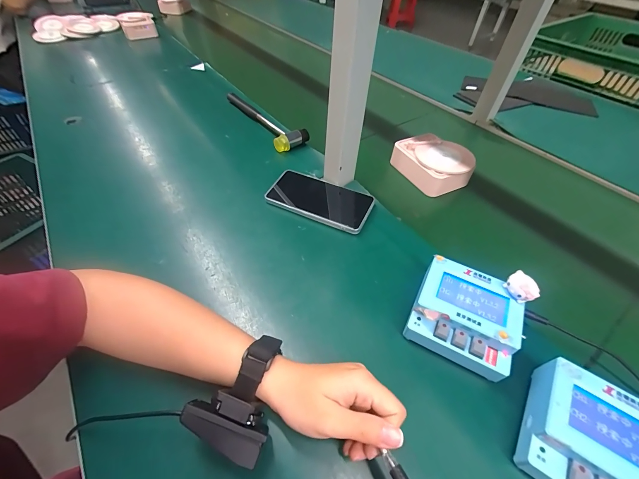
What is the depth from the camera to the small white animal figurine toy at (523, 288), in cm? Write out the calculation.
Opposite edges: (509, 275), (534, 299)
True size parallel to the image plane ≈ 3.6 cm
Size in the image = sqrt((534 - 509)^2 + (299 - 275)^2) = 35 px
Focal length ≈ 290 px
Distance = focal length * true size / size in the image = 290 * 3.6 / 35 = 29.8 cm
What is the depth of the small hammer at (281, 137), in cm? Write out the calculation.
Opposite edges: (226, 97), (309, 137)
True size parallel to the image plane ≈ 20.3 cm
Size in the image = sqrt((309 - 226)^2 + (137 - 97)^2) = 92 px
Distance = focal length * true size / size in the image = 290 * 20.3 / 92 = 64.0 cm
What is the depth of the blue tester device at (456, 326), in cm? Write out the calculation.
Opposite edges: (415, 298), (522, 341)
True size parallel to the image plane ≈ 12.8 cm
Size in the image = sqrt((522 - 415)^2 + (341 - 298)^2) = 115 px
Distance = focal length * true size / size in the image = 290 * 12.8 / 115 = 32.3 cm
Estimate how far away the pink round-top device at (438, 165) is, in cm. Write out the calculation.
Opposite edges: (390, 163), (475, 163)
True size parallel to the image plane ≈ 15.9 cm
Size in the image = 475 - 390 = 85 px
Distance = focal length * true size / size in the image = 290 * 15.9 / 85 = 54.2 cm
